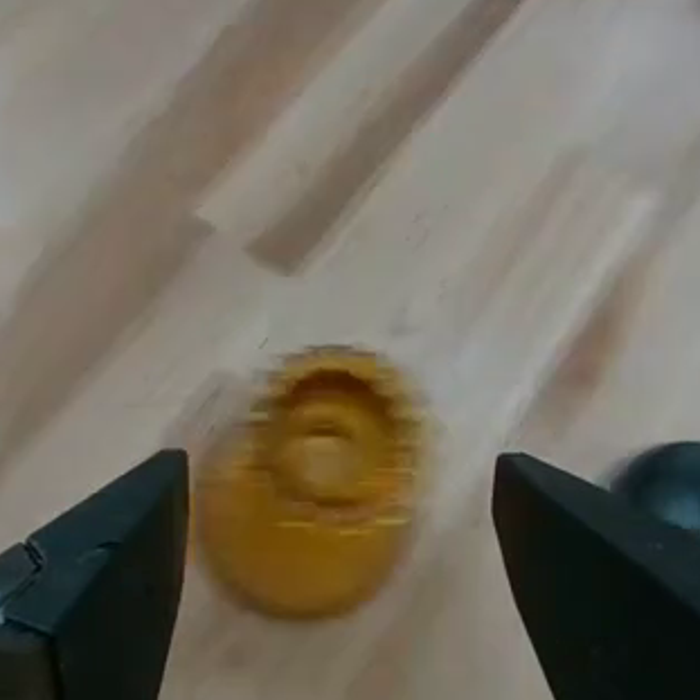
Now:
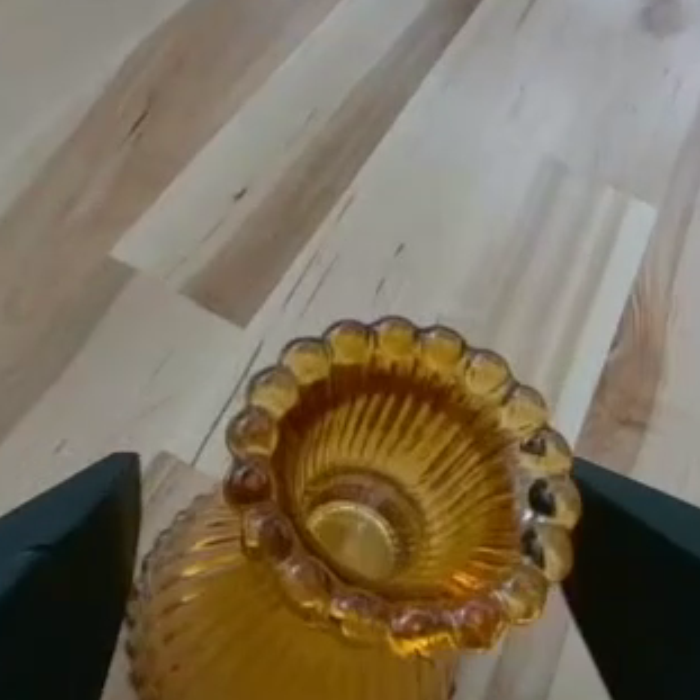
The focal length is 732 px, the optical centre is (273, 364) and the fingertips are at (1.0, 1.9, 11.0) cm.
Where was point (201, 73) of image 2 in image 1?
[280, 45]
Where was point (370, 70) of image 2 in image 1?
[424, 50]
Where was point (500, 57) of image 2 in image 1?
[553, 35]
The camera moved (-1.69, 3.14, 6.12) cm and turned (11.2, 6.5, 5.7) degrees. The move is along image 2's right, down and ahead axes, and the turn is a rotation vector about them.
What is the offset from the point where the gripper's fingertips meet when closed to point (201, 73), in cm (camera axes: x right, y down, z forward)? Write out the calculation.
Match in image 1: (280, 45)
Lens distortion: small
Corrected for the turn = (280, 45) rotated by (-11.2, -6.5, -5.7) degrees = (175, 207)
Shift in y = 207 - 73 = 134 px
Pixels from centre = 207 - 364 = -157 px
Depth = (focal length · move down - pixels from centre · move ahead) / shift = (732 · 3.14 - (-157) · 6.12) / 134 = (2298.48 - (-960.84)) / 134 = 3259.32 / 134 = 24.3 cm
Right of the camera = (x - centre x) · depth / focal length = (201 - 273) · 24.3 / 732 = -2.4 cm
Down from the camera = (y - centre y) · depth / focal length = (73 - 364) · 24.3 / 732 = -9.7 cm
From the fingertips = (right, down, depth) - fingertips = (-2.4, -9.7, 24.3) - (1.0, 1.9, 11.0) = (-3.4, -11.6, 13.3) cm
Is that point where the fingertips would close? no
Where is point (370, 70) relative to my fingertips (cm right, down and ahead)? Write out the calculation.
Match in image 1: (424, 50)
Lens distortion: small
Corrected for the turn = (424, 50) rotated by (-11.2, -6.5, -5.7) degrees = (310, 203)
Shift in y = 203 - 70 = 133 px
Pixels from centre = 203 - 364 = -161 px
Depth = (focal length · move down - pixels from centre · move ahead) / shift = (732 · 3.14 - (-161) · 6.12) / 133 = (2298.48 - (-985.32)) / 133 = 3283.8 / 133 = 24.7 cm
Right of the camera = (x - centre x) · depth / focal length = (370 - 273) · 24.7 / 732 = 3.3 cm
Down from the camera = (y - centre y) · depth / focal length = (70 - 364) · 24.7 / 732 = -9.9 cm
From the fingertips = (right, down, depth) - fingertips = (3.3, -9.9, 24.7) - (1.0, 1.9, 11.0) = (2.3, -11.8, 13.7) cm
Is that point where the fingertips would close? no
